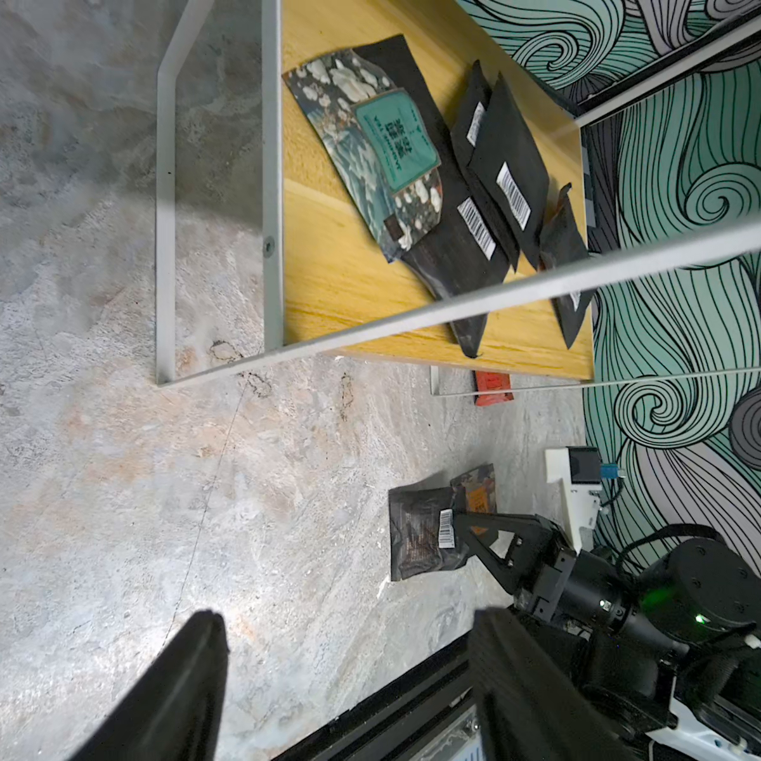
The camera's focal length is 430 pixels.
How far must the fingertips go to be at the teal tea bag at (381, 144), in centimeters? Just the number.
17.2
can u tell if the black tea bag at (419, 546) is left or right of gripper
right
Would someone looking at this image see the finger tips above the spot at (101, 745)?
yes
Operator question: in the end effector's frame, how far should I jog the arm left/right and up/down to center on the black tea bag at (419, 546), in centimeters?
right 7.0 and down 23.9
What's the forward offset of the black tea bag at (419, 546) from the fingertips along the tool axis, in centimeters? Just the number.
25.3
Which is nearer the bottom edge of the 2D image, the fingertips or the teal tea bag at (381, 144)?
the fingertips
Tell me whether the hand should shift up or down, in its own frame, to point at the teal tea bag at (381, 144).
up
